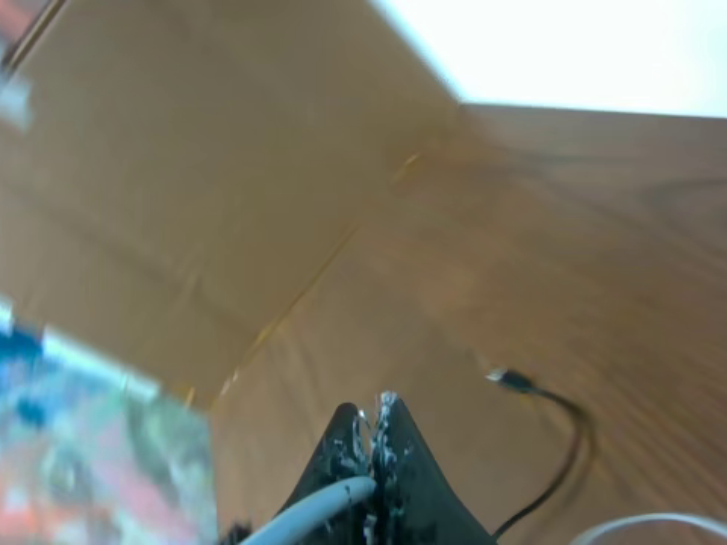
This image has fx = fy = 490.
From the viewpoint of this photo, pixel [336, 247] is 97.4 centimeters away.
Pixel [184, 236] is at a depth of 87.9 centimeters.
Going straight from pixel [420, 199] to pixel [336, 247] covers 20.7 centimeters.
Seen from the camera, pixel [420, 199] lies at a depth of 85.5 centimeters.
Comparing pixel [340, 127] with pixel [143, 503], the object at greater depth is pixel [143, 503].
From where the picture was taken, pixel [53, 406] is about 92.1 centimeters away.
